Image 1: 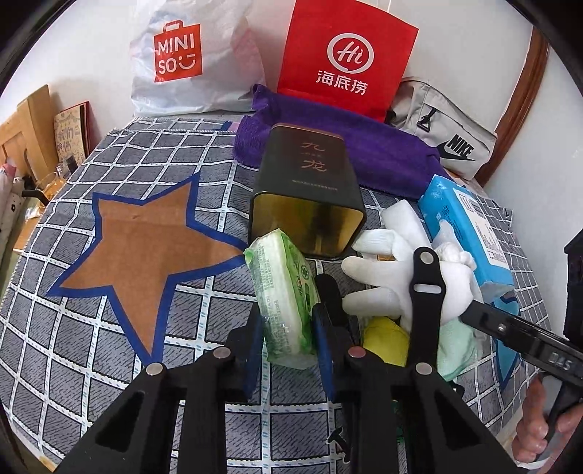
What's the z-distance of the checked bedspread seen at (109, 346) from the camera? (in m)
0.109 m
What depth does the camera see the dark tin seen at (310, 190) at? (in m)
0.142 m
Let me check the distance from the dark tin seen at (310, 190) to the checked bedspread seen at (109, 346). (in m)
0.178 m
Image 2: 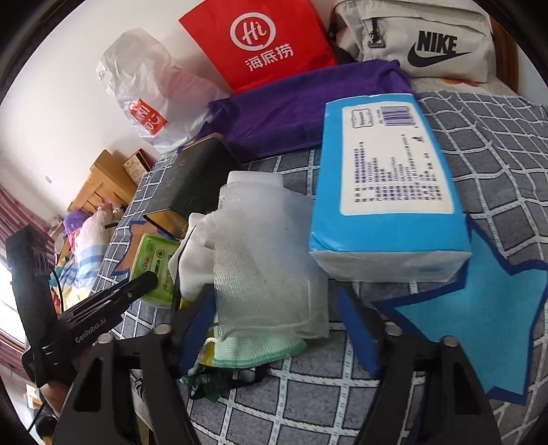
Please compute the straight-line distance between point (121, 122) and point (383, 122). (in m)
0.890 m
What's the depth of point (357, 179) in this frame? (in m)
0.113 m
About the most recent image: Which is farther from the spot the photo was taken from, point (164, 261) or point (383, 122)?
point (164, 261)
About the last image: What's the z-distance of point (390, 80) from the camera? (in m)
0.208 m
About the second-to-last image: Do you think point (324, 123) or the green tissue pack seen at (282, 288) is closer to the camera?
the green tissue pack seen at (282, 288)
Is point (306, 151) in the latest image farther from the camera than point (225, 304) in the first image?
yes
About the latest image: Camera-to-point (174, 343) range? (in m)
0.064 m
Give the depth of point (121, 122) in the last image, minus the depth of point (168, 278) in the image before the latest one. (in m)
0.420 m
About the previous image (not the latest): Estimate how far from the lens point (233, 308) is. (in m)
0.148 m
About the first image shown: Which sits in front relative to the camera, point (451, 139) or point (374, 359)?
point (374, 359)
